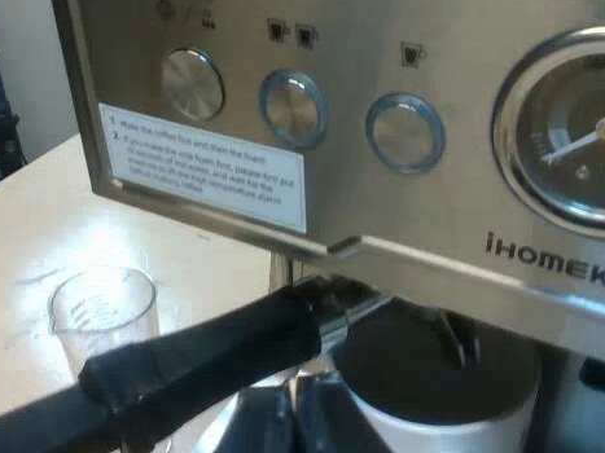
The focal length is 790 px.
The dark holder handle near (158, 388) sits 22.6 centimeters from the camera.
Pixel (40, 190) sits 68.6 centimeters from the camera.
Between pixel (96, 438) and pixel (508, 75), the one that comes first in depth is pixel (508, 75).
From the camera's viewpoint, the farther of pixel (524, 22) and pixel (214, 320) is pixel (214, 320).
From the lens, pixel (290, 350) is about 25.0 centimeters away.
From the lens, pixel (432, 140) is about 18.7 centimeters away.
